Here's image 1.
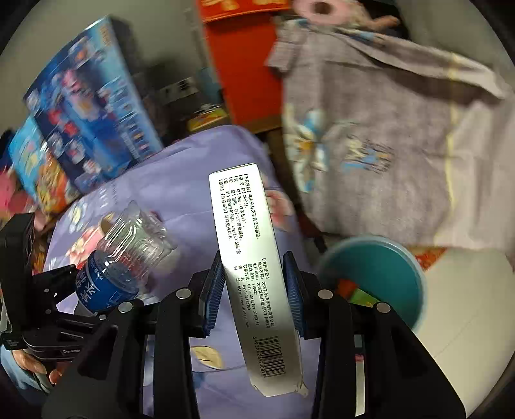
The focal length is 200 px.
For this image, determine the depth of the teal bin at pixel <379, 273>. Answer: About 35 centimeters.
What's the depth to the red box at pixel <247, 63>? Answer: It's about 46 centimeters away.
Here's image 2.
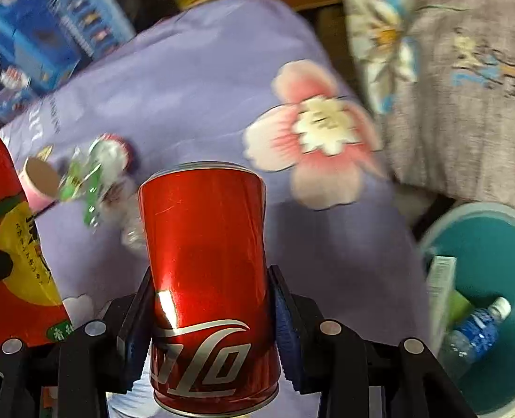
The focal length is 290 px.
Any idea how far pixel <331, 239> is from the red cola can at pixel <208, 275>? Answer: Looks like 14 centimeters.
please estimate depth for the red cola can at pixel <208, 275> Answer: The red cola can at pixel <208, 275> sits about 9 centimeters away.
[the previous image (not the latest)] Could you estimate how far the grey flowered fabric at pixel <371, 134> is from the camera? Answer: It's roughly 41 centimeters from the lens.
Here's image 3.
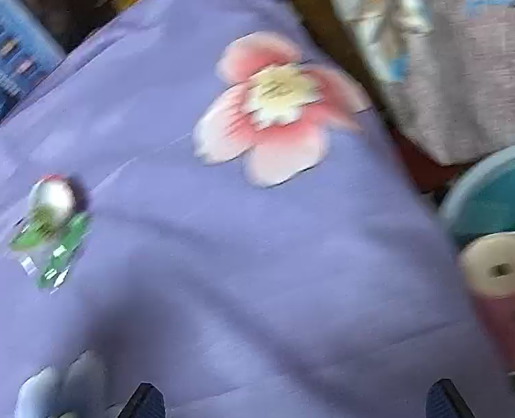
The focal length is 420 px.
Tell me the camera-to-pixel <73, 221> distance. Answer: That's 36 centimeters.
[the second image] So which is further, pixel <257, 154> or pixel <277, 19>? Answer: My answer is pixel <277, 19>.
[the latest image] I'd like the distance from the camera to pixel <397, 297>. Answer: 20 centimeters from the camera.
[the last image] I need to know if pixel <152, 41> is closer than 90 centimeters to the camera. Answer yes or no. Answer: yes
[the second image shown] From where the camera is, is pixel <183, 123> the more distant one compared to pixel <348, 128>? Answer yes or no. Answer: yes
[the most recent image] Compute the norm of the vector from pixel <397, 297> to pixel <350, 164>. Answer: It comes to 9 centimeters.
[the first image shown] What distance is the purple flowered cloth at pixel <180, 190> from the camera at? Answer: It's about 43 centimeters away.
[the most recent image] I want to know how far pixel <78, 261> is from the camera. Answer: That's 34 centimeters.
